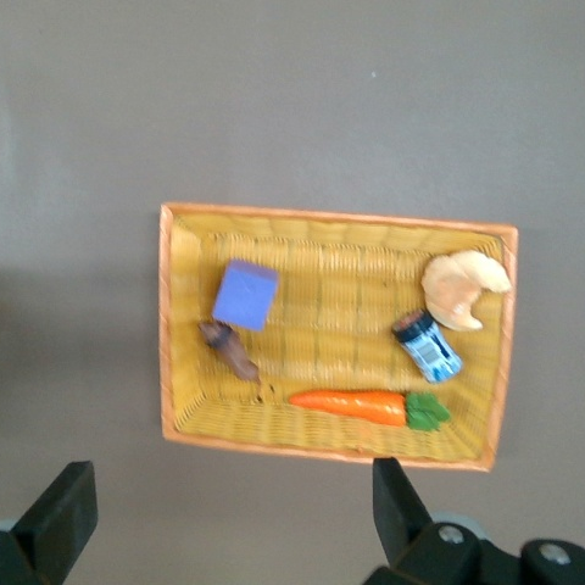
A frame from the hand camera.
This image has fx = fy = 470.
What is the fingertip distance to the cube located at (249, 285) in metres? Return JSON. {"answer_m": 0.371}
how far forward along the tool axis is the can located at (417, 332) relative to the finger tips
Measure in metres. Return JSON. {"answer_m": 0.375}
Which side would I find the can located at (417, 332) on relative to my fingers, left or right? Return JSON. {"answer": "right"}
